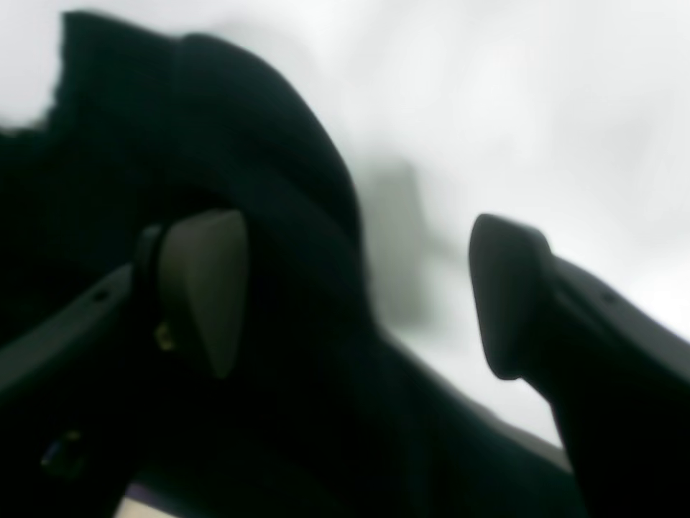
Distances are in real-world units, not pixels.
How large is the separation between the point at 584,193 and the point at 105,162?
165mm

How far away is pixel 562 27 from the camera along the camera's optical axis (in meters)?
0.13

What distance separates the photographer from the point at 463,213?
147mm

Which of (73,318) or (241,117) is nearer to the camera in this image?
(73,318)

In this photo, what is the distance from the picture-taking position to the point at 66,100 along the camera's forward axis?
0.13 meters

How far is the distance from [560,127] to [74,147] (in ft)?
0.54

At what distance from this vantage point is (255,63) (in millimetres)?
139

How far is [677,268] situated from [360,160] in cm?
12.6

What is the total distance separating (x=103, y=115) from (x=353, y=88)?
0.272 feet

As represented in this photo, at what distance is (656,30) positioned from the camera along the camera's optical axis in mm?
126

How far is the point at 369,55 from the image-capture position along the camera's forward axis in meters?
0.14

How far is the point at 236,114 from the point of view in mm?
133

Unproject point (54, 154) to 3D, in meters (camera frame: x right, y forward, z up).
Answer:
(-0.094, 0.129, 0.034)

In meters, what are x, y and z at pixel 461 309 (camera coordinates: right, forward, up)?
(0.046, 0.155, -0.020)

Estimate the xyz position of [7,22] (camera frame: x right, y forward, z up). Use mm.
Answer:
(-127, 150, 89)

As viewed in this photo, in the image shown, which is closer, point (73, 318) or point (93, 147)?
point (73, 318)

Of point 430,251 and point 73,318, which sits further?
point 430,251

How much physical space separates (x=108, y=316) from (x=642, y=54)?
0.566 feet

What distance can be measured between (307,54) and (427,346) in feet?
0.40

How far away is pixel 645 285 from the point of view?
0.15 metres

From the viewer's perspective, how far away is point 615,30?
5.03 inches
